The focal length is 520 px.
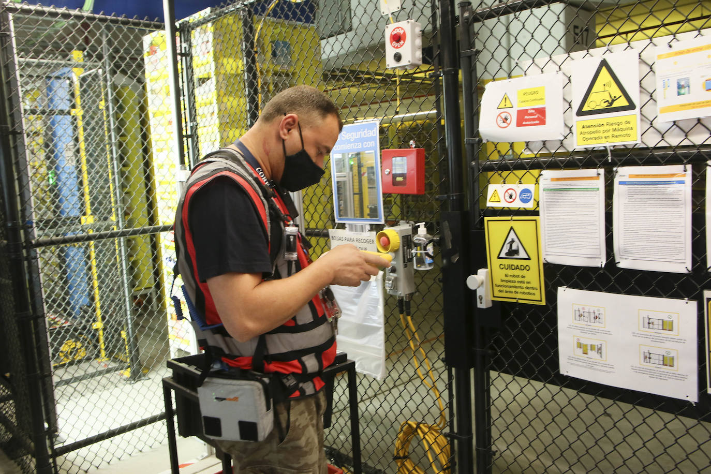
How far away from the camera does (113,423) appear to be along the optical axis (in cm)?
372

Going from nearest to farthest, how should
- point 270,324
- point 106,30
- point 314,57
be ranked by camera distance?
point 270,324, point 314,57, point 106,30

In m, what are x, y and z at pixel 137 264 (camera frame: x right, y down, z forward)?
(-3.10, 0.39, 7.43)

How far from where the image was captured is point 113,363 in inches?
196

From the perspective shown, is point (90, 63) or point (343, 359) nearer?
point (343, 359)

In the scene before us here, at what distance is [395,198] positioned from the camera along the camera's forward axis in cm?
266

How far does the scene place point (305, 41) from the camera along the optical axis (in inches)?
129

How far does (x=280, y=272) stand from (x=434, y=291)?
6227mm

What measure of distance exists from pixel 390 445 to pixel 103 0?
14.2 ft

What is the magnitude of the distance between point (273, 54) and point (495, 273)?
1.92 metres

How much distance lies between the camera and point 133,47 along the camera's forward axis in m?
6.97

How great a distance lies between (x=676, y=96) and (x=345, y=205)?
57.3 inches

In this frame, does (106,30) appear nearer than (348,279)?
No

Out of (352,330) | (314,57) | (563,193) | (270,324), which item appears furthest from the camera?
(314,57)

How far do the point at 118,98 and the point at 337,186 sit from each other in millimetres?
5574

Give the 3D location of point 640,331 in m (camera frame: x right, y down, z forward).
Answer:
(0.92, 0.31, 1.69)

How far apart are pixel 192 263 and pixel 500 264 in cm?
114

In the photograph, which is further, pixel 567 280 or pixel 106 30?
pixel 106 30

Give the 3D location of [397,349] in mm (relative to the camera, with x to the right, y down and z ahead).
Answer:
(414, 1104, 5133)

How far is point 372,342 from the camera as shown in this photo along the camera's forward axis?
250 cm

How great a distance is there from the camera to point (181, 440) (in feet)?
11.0

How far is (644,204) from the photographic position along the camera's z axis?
5.40 ft

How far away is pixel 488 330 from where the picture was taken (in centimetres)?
211
